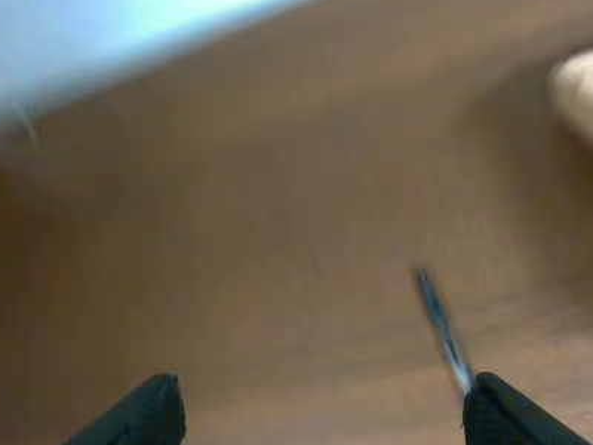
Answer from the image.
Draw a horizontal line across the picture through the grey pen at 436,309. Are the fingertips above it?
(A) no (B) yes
A
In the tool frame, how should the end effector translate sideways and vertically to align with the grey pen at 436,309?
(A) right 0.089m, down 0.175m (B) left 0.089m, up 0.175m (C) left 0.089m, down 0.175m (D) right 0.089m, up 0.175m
A
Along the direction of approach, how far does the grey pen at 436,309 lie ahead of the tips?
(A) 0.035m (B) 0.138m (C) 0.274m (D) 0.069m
C
